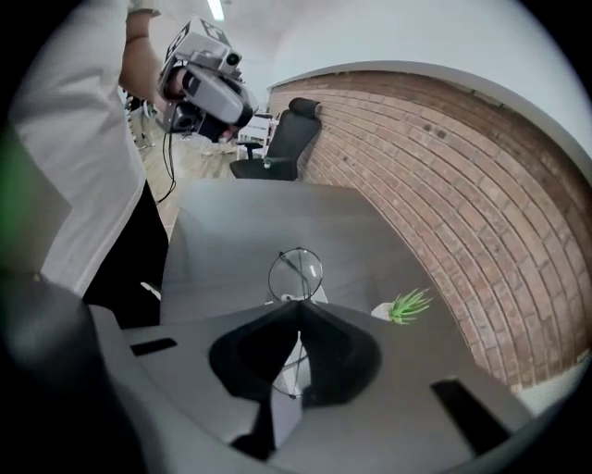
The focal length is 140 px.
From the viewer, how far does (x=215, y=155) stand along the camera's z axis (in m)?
2.39

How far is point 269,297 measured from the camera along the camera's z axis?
0.25 metres

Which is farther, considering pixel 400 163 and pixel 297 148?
pixel 297 148

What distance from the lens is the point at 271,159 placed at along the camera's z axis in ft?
3.07

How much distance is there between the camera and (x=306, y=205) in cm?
48.6

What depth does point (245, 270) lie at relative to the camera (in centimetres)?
26.8

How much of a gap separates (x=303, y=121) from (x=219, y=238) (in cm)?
129.9

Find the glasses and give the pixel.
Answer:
(296, 275)

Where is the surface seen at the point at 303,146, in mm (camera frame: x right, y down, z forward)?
(43, -755, 1117)

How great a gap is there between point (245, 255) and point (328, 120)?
1.22m

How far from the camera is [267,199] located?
45.2 cm

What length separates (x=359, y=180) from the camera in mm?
754

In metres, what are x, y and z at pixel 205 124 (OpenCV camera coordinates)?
(-0.136, -0.158, 0.151)

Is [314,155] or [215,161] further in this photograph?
[215,161]

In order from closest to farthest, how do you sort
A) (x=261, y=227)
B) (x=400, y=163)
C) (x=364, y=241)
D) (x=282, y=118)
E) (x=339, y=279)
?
(x=339, y=279) → (x=261, y=227) → (x=364, y=241) → (x=400, y=163) → (x=282, y=118)

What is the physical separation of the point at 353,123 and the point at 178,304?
1.14 meters

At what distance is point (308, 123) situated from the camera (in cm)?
105.6

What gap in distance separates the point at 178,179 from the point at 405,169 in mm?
2636
